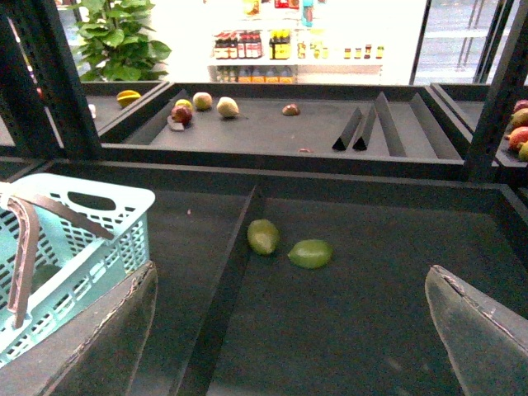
**Question:** Is the separation between the basket at (94, 263) and the tool tip below 300 millimeters? Answer in JSON.
**Answer:** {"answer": false}

